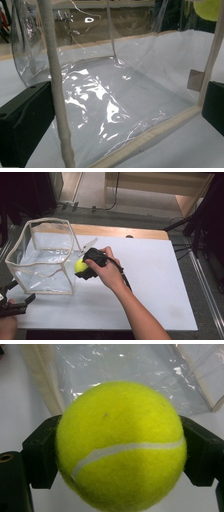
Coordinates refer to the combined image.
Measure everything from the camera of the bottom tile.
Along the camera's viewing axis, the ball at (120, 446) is 58 millimeters out.
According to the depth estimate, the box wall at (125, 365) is 292 millimeters from the camera.
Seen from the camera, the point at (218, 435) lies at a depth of 248 millimeters.
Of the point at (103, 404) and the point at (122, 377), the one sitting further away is the point at (122, 377).
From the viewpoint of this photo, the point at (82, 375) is 285 millimeters away.
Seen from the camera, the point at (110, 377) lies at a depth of 282 millimeters.
